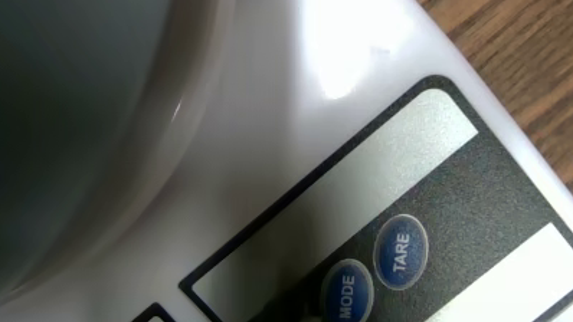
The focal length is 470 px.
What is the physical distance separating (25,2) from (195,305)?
6.9 centimetres

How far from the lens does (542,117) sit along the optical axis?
10.8 centimetres

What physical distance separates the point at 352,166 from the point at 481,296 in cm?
3.8

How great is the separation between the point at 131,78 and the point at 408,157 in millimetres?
57

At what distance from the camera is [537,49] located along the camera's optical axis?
0.355 feet

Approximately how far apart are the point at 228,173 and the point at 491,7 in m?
0.07

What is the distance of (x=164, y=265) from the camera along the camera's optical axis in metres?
0.10

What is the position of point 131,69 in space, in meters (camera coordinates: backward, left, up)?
(-0.094, 0.031, 0.018)

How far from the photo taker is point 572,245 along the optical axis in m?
0.09

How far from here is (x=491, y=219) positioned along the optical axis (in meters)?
0.09

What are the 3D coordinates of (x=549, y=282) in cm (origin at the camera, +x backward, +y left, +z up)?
(-9.4, -5.4, -2.5)

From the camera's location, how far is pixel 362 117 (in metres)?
0.09

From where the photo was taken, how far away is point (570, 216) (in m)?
0.09

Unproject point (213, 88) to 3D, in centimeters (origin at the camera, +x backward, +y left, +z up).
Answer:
(-9.2, 1.4, 1.4)

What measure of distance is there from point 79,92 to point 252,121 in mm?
35

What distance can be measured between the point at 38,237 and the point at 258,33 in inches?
2.42

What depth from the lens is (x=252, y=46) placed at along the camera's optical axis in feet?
0.30

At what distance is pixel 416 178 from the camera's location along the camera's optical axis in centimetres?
9.3
